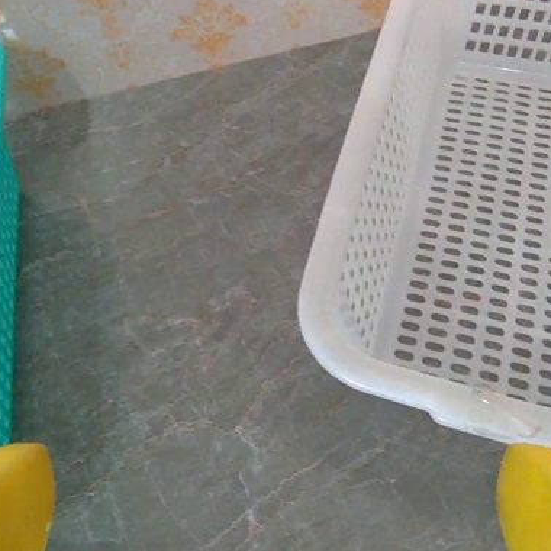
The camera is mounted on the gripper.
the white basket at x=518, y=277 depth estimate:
34.5 cm
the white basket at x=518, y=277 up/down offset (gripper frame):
Down by 8.9 cm
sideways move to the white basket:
Right by 14.9 cm
